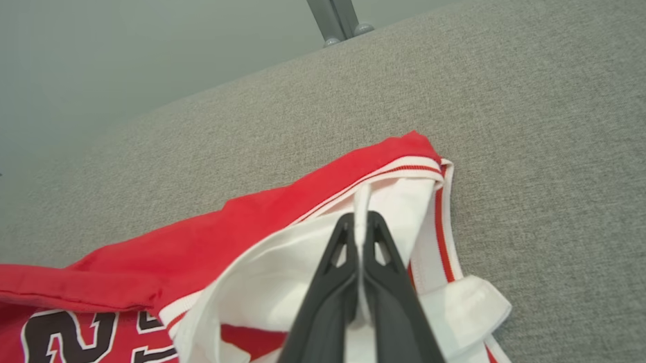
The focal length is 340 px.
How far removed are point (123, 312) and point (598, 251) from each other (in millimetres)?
247

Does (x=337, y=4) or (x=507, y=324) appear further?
(x=337, y=4)

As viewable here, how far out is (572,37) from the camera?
8.45 inches

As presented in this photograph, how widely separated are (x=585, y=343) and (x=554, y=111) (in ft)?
0.40

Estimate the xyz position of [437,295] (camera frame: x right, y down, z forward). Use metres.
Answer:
(0.046, 0.046, 0.134)

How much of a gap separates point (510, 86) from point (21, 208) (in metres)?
0.49

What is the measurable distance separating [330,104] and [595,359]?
22.0cm

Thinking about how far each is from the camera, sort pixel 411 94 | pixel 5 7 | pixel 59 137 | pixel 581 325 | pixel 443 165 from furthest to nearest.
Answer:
pixel 59 137, pixel 5 7, pixel 411 94, pixel 443 165, pixel 581 325

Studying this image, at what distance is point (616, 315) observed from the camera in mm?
117

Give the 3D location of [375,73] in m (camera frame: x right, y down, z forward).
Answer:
(0.042, -0.086, 0.273)

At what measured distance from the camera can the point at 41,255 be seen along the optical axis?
0.990 feet

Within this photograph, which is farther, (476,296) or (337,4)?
(337,4)

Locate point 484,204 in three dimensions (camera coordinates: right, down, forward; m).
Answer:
(0.080, 0.011, 0.164)

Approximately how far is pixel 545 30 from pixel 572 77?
0.193 ft

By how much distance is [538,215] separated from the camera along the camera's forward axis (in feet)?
0.49

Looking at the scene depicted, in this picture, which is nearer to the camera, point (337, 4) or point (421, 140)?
point (421, 140)

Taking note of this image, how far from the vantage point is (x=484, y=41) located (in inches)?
9.72

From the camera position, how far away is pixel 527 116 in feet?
0.61

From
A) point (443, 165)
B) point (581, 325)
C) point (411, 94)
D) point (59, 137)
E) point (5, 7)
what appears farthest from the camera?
point (59, 137)

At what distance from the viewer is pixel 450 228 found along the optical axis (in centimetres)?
16.1

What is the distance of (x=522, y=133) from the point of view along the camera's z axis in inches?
7.12

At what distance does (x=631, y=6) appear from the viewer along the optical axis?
215 millimetres

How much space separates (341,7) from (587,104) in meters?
0.50
